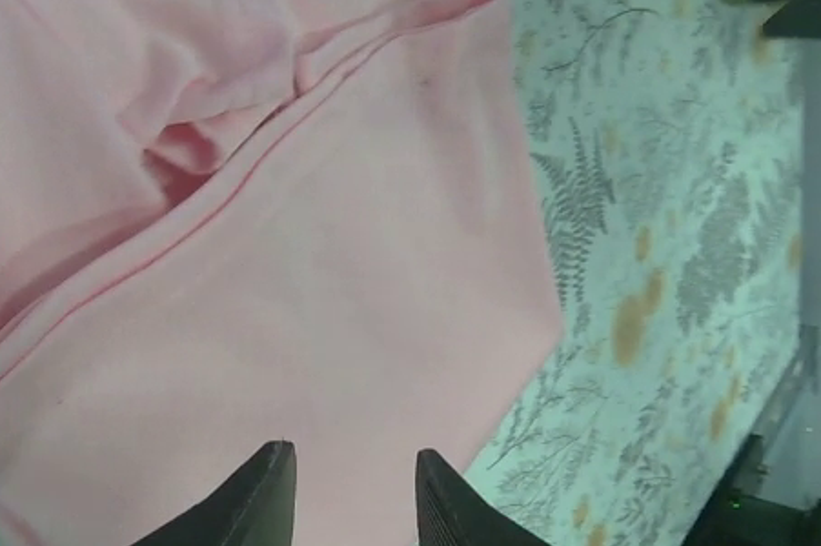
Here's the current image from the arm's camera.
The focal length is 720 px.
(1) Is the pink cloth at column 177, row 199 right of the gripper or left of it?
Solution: left
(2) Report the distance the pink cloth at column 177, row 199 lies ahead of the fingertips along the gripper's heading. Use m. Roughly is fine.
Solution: 0.10 m
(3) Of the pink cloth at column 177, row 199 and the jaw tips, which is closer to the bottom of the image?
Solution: the jaw tips
